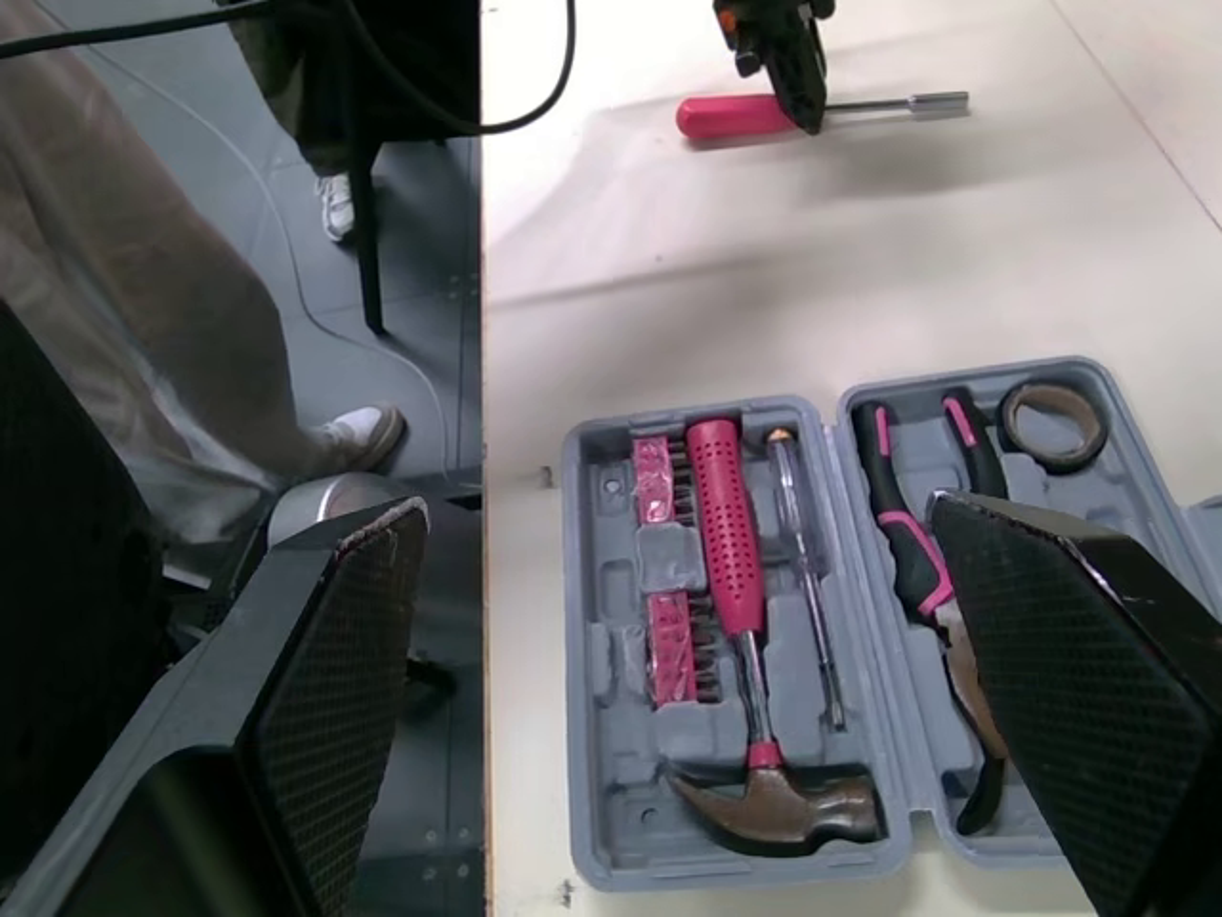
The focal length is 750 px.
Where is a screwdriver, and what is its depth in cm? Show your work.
Location: (783, 449)
Endpoints: (776, 431), (838, 730)
Size in pixels = sqrt((838 - 776)^2 + (730 - 431)^2) = 305 px
Actual size ≈ 13.1 cm
Distance from the camera = focal length * actual size / size in pixels = 750 * 13.1 / 305 = 32.2 cm
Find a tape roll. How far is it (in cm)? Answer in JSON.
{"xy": [1058, 400], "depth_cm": 33.2}
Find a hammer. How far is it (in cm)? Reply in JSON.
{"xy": [774, 816], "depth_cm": 26.3}
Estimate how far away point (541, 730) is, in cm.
31.0
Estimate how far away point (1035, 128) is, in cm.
42.9
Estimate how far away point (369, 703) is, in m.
0.08
